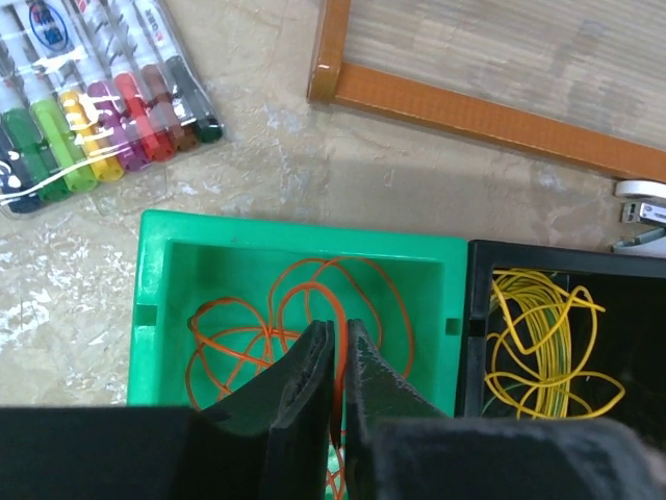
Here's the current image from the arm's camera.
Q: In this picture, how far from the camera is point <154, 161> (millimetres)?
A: ~227 millimetres
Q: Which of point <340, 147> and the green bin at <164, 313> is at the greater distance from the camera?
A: Point <340, 147>
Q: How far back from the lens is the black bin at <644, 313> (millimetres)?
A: ~211 millimetres
